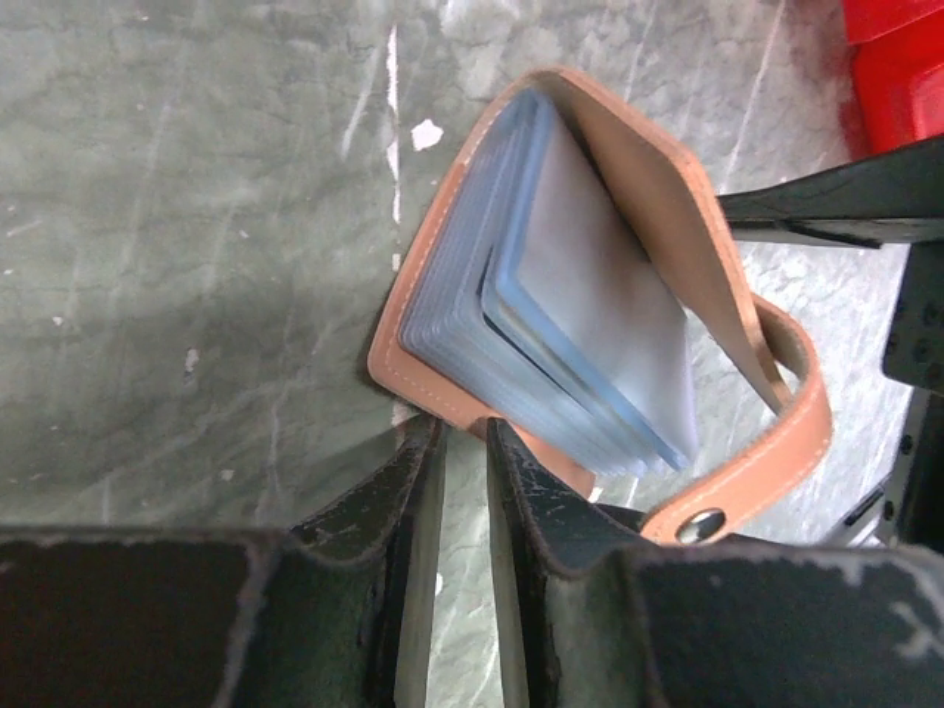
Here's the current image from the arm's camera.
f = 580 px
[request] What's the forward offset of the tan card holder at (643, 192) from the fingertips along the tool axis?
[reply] 3.3 cm ahead.
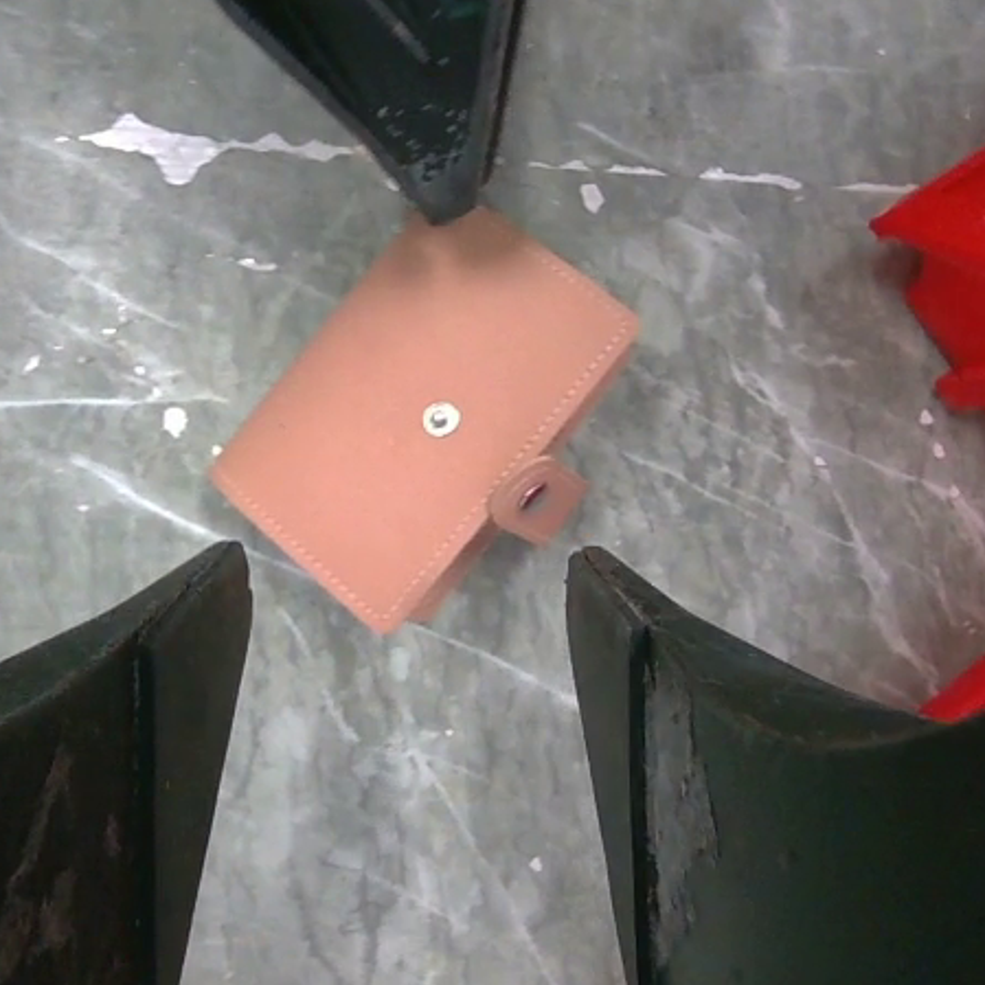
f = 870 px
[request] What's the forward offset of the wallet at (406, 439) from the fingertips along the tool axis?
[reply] 6.3 cm ahead.
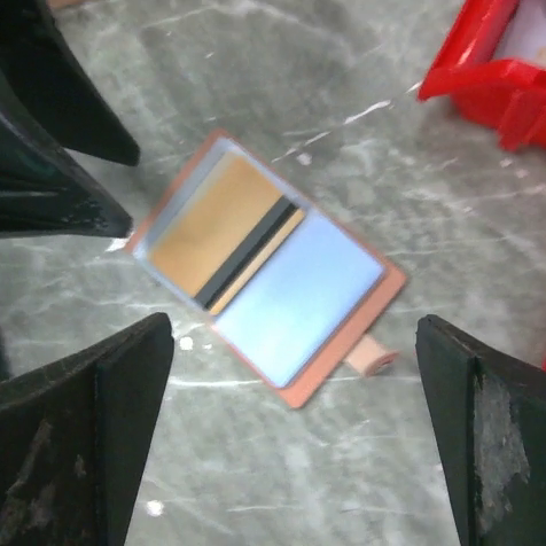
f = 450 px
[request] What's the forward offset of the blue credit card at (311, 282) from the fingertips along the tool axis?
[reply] 8.2 cm ahead.
